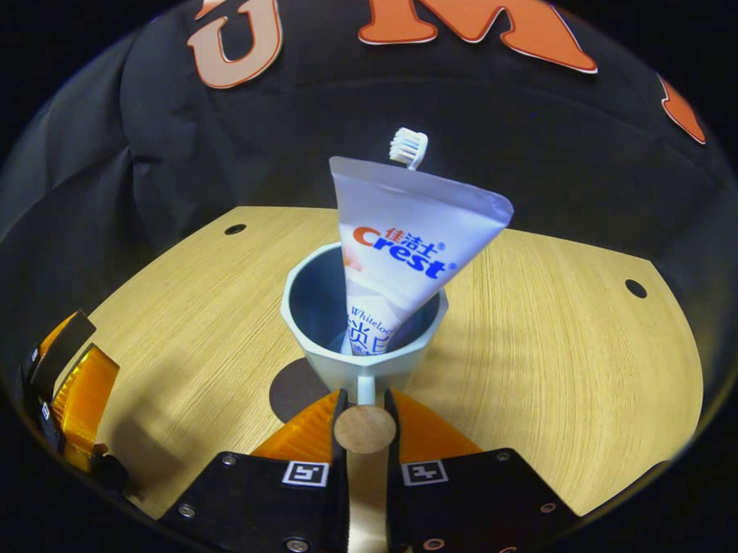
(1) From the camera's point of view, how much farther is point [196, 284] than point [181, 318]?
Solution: 61 millimetres
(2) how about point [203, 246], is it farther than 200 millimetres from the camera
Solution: yes
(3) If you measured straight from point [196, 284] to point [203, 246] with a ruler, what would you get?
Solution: 149 millimetres
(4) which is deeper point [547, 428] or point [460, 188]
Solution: point [547, 428]
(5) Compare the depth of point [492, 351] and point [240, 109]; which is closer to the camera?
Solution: point [492, 351]
